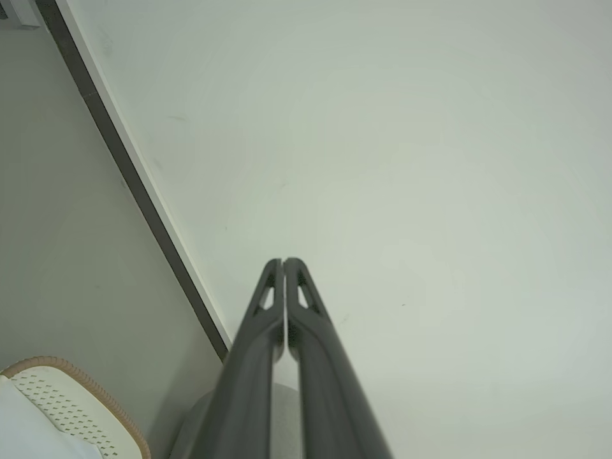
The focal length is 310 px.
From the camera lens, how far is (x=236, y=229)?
78.6cm

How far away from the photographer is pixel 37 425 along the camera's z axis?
362mm

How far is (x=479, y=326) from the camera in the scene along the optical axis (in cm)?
88.8

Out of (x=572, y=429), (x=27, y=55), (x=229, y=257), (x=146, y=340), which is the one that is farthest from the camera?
(x=572, y=429)

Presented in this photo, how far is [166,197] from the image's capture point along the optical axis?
752 millimetres

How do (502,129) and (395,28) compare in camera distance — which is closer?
(395,28)

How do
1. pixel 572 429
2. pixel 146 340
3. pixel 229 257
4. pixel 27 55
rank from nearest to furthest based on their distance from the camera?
pixel 27 55, pixel 146 340, pixel 229 257, pixel 572 429

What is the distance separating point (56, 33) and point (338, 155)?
0.63 metres

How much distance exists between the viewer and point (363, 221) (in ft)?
2.51

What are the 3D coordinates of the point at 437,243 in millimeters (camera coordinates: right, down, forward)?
(315, 36, 781)

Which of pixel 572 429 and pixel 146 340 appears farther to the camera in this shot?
pixel 572 429

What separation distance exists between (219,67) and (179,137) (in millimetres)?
175

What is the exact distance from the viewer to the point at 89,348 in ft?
1.75

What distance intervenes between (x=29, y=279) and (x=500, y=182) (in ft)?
3.02

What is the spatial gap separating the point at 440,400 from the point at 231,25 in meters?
1.21

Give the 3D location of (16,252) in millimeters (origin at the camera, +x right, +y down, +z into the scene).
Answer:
(-460, 36, 441)

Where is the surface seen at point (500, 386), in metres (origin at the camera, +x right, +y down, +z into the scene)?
(0.609, 0.493, 0.988)

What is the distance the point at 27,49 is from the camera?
53.2 cm

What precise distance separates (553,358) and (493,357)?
0.17m

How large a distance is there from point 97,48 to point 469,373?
51.07 inches

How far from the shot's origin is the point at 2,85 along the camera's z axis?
1.548 ft

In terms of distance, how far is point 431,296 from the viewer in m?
0.85

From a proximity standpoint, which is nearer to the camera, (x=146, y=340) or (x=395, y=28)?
(x=395, y=28)
